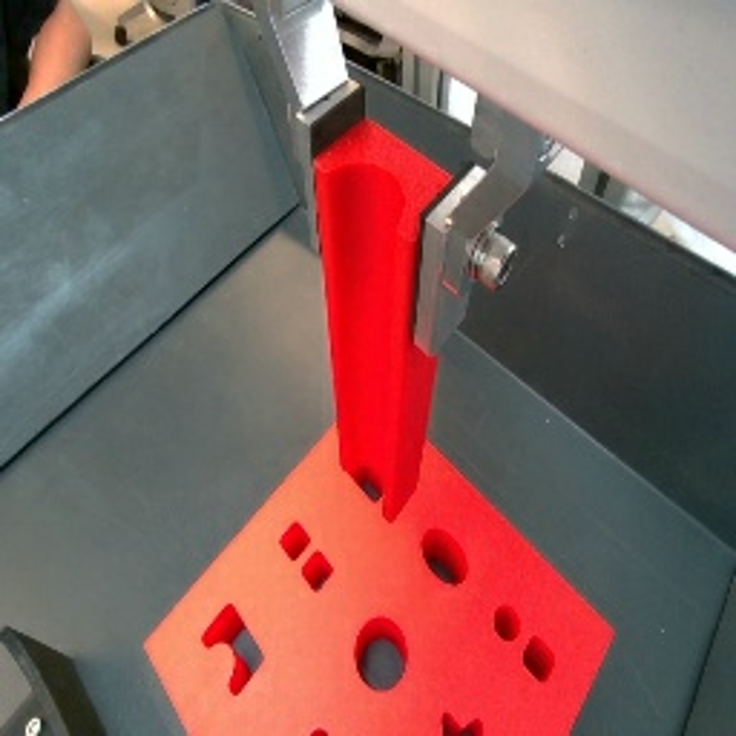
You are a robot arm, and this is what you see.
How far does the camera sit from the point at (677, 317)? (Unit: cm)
29.6 centimeters
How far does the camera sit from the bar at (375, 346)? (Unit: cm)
17.5 centimeters
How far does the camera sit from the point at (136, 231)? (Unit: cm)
48.6 centimeters
